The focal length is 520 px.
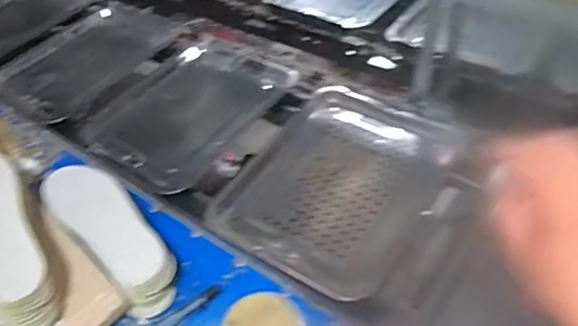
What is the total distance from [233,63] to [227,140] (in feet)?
0.75

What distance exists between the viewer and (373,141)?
2.810 feet

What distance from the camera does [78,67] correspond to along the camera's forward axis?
112.3 centimetres

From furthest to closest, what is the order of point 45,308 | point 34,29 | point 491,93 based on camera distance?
point 34,29 > point 491,93 > point 45,308

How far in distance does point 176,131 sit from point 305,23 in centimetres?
35.4

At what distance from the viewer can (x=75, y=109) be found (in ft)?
3.17

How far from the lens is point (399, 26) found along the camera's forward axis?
3.519 feet

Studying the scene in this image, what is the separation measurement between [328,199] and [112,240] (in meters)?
0.33

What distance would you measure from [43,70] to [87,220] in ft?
1.63

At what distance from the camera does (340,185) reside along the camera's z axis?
793mm

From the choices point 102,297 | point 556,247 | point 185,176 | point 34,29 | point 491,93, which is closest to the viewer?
point 556,247

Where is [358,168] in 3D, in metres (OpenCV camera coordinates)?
(0.106, 0.008, 0.820)

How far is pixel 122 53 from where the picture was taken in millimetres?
1124

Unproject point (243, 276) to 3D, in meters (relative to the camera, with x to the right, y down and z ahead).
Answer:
(-0.065, 0.157, 0.742)

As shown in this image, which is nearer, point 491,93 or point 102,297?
point 102,297

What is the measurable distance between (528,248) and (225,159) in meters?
0.54

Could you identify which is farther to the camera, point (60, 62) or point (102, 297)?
point (60, 62)

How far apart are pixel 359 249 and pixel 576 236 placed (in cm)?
41.1

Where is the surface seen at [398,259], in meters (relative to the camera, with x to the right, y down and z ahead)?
(0.139, 0.121, 0.694)

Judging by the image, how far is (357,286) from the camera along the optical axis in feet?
2.28

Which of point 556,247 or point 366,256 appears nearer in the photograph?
point 556,247

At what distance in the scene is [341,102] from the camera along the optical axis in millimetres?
915

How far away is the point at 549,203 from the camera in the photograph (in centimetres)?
33.9
